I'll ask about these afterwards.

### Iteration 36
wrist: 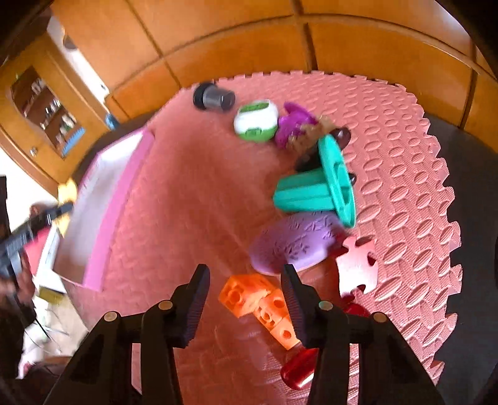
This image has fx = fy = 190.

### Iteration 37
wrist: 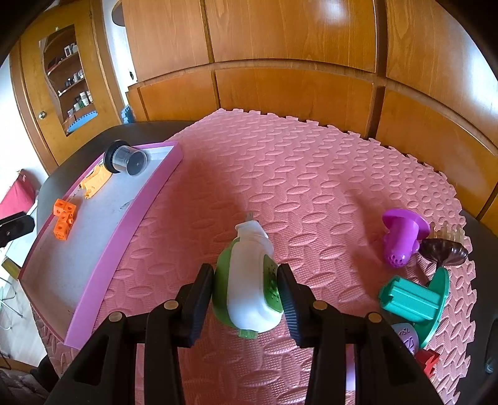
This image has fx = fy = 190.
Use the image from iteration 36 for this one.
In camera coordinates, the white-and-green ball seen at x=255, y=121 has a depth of 18.9 centimeters.
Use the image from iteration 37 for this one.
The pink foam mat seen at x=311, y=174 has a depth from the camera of 23.6 centimeters.
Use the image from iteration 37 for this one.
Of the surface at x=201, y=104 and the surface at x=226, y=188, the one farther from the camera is the surface at x=201, y=104.
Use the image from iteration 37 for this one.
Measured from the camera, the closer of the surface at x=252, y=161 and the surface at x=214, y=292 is the surface at x=214, y=292.
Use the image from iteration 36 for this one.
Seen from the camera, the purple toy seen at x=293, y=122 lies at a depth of 17.7 centimeters.
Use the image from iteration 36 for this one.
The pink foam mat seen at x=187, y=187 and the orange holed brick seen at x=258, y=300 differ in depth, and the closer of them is the orange holed brick.
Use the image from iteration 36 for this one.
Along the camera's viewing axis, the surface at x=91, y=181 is 33.8 centimeters out.
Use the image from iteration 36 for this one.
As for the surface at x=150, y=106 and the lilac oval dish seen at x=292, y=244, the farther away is the surface at x=150, y=106.
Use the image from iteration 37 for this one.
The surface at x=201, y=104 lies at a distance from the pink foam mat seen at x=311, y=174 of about 41.3 centimeters.
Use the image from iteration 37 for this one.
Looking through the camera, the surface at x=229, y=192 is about 22.4 centimeters away.
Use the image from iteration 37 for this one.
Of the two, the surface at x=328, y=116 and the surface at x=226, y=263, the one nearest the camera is the surface at x=226, y=263.
